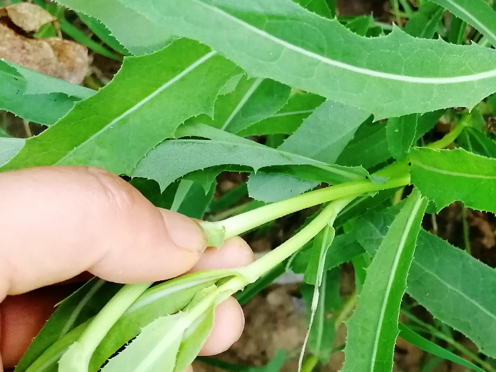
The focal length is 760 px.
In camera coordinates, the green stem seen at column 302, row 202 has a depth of 21 cm.
